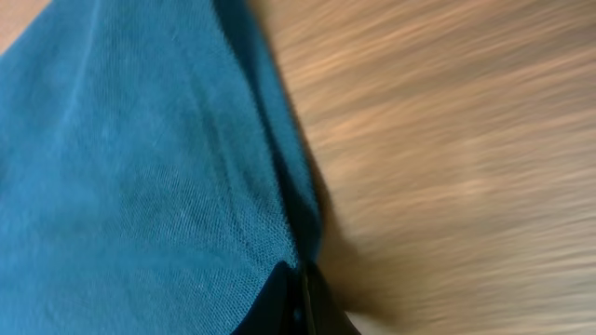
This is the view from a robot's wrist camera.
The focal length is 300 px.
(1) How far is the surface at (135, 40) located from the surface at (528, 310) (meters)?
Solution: Around 0.161m
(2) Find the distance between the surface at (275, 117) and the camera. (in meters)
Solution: Around 0.104m
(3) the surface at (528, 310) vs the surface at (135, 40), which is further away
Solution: The surface at (135, 40)
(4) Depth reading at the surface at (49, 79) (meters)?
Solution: Around 0.145m
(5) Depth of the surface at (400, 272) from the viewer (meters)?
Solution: Around 0.088m
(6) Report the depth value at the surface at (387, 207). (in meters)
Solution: Around 0.090m
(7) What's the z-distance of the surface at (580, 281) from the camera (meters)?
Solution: Around 0.074m
